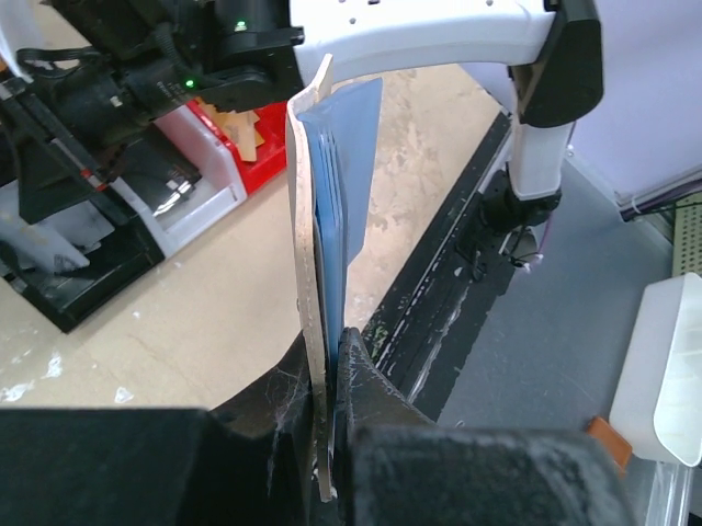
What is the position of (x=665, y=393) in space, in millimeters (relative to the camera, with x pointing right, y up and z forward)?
(479, -197, 654)

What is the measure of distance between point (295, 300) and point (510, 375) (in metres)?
0.344

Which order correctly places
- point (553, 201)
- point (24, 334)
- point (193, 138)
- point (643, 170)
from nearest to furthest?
point (24, 334) → point (193, 138) → point (553, 201) → point (643, 170)

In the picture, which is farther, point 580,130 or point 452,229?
point 580,130

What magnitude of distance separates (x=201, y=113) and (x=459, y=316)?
0.434 metres

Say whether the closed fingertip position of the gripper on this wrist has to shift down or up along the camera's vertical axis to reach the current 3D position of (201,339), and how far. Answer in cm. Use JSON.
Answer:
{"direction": "down", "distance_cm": 5.7}

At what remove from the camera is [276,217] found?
0.563m

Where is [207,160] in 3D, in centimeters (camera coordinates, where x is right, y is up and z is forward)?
(-17.5, 12.5, 50.1)

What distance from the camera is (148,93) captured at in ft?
1.003

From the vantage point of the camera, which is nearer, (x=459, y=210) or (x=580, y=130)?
(x=459, y=210)

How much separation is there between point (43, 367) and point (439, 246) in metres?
0.518

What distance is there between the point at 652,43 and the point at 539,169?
1.232ft

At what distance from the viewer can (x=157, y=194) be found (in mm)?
496

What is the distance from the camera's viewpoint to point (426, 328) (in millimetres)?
604

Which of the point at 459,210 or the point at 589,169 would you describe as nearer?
the point at 459,210

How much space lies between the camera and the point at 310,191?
0.103m

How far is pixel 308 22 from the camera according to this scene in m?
0.289

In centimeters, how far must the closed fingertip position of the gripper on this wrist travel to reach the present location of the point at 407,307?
46.5

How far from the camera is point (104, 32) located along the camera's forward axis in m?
0.264

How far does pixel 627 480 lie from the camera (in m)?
0.660

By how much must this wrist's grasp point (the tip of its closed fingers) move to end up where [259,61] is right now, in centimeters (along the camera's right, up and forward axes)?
(-5.9, 16.7, 14.5)

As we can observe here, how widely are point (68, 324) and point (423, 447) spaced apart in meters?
0.468

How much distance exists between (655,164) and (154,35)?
0.874m

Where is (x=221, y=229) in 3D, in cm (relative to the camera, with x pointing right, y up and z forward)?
(-16.8, 4.6, 52.8)

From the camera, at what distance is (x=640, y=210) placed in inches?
33.55

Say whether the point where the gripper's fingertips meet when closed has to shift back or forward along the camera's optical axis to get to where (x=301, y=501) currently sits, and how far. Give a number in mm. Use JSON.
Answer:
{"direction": "back", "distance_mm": 74}

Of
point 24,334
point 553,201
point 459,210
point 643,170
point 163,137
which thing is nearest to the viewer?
point 24,334
